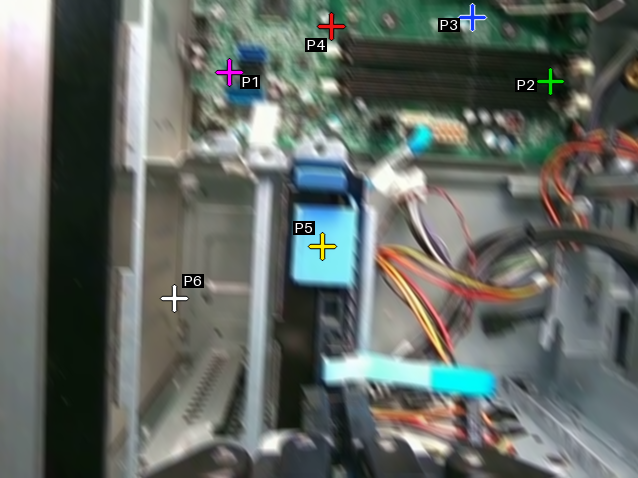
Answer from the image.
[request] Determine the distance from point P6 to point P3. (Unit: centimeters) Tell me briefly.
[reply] That's roughly 25.4 centimetres.
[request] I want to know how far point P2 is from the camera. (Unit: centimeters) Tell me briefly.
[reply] Approximately 29.5 centimetres.
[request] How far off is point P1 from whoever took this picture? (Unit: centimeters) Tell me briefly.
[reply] The depth is 28.9 centimetres.
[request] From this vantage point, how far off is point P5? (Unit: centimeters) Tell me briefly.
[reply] I'd estimate 16.2 centimetres.
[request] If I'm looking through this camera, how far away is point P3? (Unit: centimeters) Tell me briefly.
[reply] Roughly 29.4 centimetres from the viewpoint.
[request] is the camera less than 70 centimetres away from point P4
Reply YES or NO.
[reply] YES
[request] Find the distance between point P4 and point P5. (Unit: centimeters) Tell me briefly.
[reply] Estimated: 18.4 centimetres.
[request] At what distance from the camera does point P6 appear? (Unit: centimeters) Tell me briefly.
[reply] Estimated at 30.1 centimetres.
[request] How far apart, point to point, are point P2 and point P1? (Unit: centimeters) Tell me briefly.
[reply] Best guess: 19.7 centimetres.
